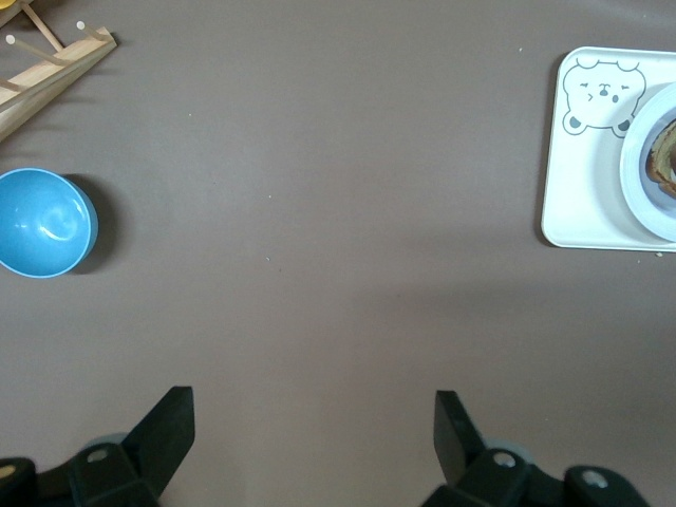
Verify: the surface at <256, 45> has smaller depth from the camera than the surface at <616, 396>. -> Yes.
Let me know whether the surface at <171, 338> is farther from the camera than 0.2 m. -> Yes.
What distance separates the surface at <56, 329> from the camera? Tell me briefly. -> 0.568 m or so.
what depth is the surface at <483, 54> at
Tell me briefly. -> Maybe 0.543 m.
Less than 0.74 m from the camera: is that where the surface at <339, 71> is? -> Yes.
What's the z-distance of the surface at <306, 105> from the camera? Tell me briefly. -> Roughly 0.543 m from the viewpoint.
